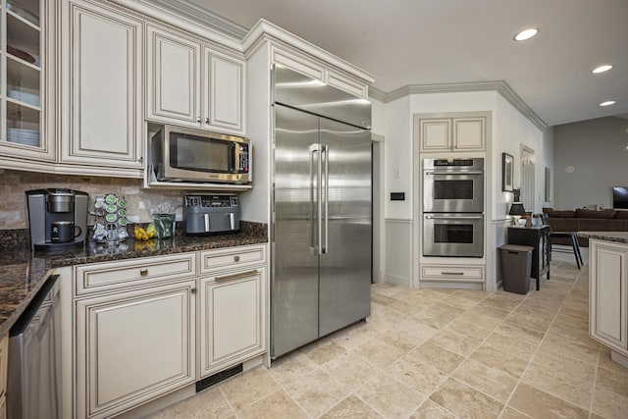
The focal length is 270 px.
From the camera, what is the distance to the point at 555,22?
94.9 inches

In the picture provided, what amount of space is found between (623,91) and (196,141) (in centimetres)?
588

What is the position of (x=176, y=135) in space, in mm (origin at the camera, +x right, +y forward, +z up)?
(-896, 1777, 479)

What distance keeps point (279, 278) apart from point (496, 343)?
1.87 m

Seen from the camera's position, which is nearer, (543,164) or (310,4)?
(310,4)

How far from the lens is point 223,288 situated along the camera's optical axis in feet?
5.77

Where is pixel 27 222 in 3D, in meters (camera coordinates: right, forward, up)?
(-1.71, 1.63, -0.08)

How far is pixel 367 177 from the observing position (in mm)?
2523

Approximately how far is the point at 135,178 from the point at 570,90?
5.59 metres

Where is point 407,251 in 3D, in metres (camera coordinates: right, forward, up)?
(1.28, 3.73, -0.58)

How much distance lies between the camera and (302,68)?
2125 mm

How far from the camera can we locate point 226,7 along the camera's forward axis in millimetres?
2129

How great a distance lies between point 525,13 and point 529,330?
2.74 metres

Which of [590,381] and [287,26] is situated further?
[287,26]

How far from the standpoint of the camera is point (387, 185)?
3955mm

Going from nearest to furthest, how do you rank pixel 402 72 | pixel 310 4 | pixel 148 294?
pixel 148 294 → pixel 310 4 → pixel 402 72

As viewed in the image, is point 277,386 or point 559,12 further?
point 559,12

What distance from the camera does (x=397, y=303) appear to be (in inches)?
123

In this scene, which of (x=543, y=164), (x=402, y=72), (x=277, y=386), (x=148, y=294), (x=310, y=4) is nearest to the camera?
(x=148, y=294)

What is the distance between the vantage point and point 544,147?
6629mm

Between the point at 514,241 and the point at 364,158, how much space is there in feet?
9.20

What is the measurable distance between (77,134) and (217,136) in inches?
30.6

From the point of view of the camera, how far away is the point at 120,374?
55.5 inches
